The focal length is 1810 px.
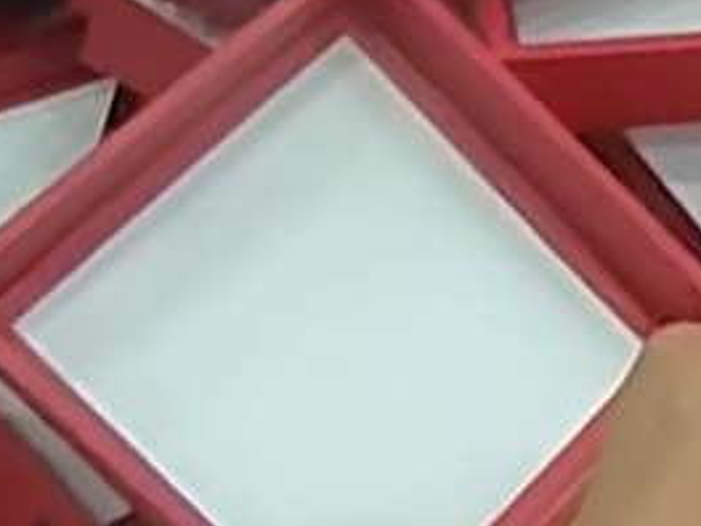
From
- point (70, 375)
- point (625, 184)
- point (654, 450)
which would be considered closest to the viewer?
point (654, 450)

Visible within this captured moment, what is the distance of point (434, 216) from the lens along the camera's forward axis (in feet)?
3.172

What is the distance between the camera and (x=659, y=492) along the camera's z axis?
34.9cm

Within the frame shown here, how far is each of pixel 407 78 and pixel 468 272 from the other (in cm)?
10.9

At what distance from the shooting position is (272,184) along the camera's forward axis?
0.937 metres

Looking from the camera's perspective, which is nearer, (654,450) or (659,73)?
(654,450)

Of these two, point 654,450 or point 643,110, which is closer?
point 654,450

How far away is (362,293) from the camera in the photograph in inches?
37.76

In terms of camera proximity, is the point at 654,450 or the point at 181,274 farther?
the point at 181,274

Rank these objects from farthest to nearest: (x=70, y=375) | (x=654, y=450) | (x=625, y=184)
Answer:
(x=625, y=184) → (x=70, y=375) → (x=654, y=450)

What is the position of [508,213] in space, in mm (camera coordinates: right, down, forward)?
(85, -26, 976)

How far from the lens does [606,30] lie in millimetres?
1009

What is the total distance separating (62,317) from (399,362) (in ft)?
0.598

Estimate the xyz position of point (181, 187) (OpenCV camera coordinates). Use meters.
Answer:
(-0.085, -0.038, 0.921)

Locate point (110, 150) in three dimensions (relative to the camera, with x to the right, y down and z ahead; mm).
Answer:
(-116, -54, 886)

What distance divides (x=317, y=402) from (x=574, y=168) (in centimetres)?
18.3

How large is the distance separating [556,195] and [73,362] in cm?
26.8

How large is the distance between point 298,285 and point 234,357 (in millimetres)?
50

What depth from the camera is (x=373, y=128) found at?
3.131 feet

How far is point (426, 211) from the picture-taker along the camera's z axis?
96.6 centimetres

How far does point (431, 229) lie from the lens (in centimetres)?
96.7

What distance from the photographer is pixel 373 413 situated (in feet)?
3.156

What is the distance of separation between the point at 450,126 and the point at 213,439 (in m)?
0.204
